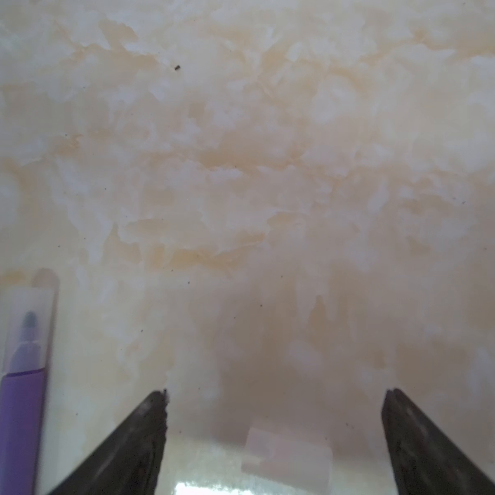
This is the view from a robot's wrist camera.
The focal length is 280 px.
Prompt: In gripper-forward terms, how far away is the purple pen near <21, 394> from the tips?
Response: About 2.0 centimeters

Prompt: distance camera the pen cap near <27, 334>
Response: About 13.2 centimeters

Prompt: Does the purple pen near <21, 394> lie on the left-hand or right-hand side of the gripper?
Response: Left

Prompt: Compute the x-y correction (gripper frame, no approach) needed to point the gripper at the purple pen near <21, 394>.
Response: Left: 11.4 centimeters, then down: 2.2 centimeters

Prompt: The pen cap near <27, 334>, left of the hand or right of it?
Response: Left

